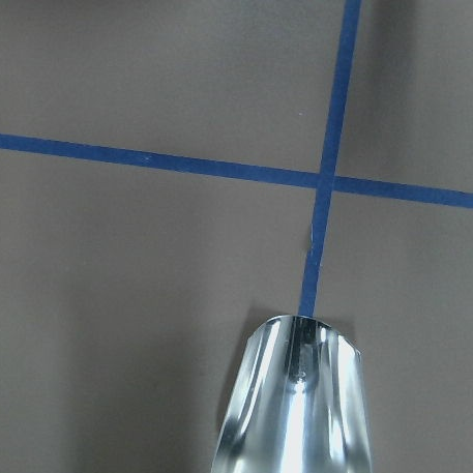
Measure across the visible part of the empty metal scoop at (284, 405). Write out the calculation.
Actual size: about 8.7 cm
Endpoints: (228, 405), (365, 405)
Size in pixels = 365 - 228 = 137 px
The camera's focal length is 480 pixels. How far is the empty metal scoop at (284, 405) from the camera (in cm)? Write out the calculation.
Depth = focal length * actual size / size in pixels = 480 * 8.7 / 137 = 30.5 cm
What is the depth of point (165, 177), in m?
0.321
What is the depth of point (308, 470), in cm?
29.2
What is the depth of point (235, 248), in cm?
32.1
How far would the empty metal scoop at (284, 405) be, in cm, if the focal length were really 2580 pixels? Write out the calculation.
Depth = focal length * actual size / size in pixels = 2580 * 8.7 / 137 = 163.8 cm
